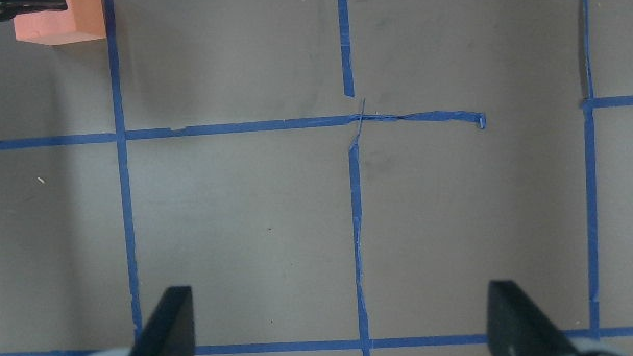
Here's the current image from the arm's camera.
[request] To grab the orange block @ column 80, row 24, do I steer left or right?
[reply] left
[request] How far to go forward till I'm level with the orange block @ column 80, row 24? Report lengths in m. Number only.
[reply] 0.311
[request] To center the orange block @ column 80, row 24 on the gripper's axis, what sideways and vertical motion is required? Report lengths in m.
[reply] 0.225 to the left, 0.117 up
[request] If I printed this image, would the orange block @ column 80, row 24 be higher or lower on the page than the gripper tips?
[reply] higher
